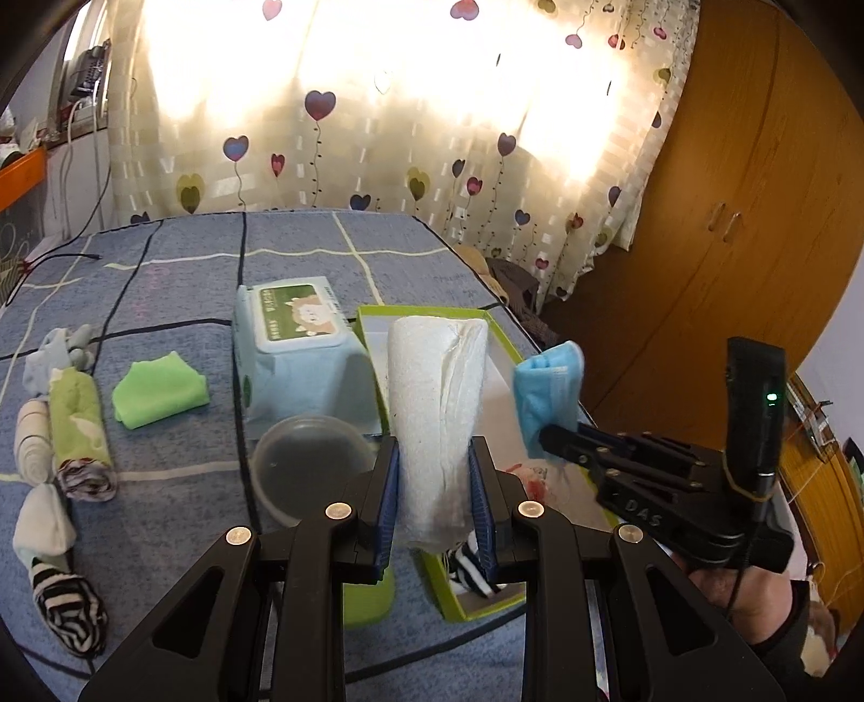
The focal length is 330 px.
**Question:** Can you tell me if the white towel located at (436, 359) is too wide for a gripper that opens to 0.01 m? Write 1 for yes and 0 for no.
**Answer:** 1

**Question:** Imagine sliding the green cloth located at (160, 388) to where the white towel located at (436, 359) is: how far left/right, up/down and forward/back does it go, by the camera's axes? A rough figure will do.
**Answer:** 0.22 m right, 0.02 m up and 0.07 m back

